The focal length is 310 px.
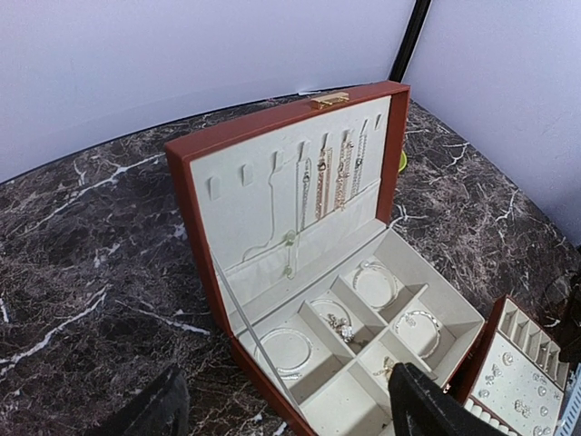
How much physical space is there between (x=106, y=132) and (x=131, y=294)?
33.5 cm

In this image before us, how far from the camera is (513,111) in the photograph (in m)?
0.61

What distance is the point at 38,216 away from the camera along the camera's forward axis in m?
0.36

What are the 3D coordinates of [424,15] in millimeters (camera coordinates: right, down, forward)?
(402, -578, 693)

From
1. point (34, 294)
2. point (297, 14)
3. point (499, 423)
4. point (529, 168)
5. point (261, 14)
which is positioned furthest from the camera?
point (529, 168)

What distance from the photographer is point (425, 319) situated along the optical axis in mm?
348

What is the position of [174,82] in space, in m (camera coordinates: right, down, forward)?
(-0.198, -0.250, 0.509)

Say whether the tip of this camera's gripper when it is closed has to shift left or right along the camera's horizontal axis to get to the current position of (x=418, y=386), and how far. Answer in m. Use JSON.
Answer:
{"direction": "right", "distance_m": 0.036}

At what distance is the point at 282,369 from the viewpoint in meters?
0.29

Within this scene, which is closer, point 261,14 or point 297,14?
point 261,14

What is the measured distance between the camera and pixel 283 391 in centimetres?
22.4

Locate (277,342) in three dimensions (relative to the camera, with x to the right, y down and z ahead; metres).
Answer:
(-0.006, 0.130, 0.311)

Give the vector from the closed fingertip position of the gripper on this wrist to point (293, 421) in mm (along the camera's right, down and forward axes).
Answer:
(7, 119, 137)

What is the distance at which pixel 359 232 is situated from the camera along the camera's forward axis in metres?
0.35

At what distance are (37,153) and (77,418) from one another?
0.44 metres

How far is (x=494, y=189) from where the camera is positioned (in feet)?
1.87

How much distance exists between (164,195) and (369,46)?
0.66m

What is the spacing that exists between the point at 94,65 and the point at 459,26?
85.0 centimetres

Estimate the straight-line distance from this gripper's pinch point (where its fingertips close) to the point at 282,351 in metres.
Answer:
0.23

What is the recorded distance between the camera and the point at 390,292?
0.37m

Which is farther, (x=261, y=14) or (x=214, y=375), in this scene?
(x=261, y=14)

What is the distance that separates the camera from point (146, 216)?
39.4 centimetres

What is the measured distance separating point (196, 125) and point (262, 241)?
36.9cm

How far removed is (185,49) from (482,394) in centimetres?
64.7

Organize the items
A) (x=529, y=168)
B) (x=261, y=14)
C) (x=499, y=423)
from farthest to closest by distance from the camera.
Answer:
(x=529, y=168)
(x=261, y=14)
(x=499, y=423)

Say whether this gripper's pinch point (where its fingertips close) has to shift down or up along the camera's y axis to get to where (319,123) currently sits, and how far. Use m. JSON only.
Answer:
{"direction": "up", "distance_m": 0.128}
